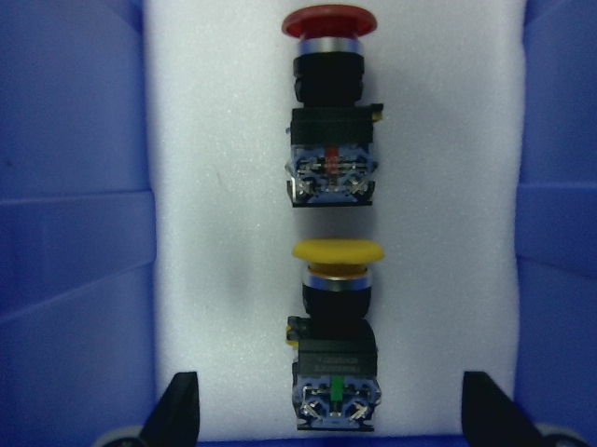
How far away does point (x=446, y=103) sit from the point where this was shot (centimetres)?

19.7 cm from the camera.

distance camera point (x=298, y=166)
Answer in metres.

About 0.170 m.

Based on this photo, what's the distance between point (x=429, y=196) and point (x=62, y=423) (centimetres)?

It comes to 16.7 cm.

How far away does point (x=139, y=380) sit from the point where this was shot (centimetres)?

Depth: 18.9 cm.

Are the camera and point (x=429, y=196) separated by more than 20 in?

nope

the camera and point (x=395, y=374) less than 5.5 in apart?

nope

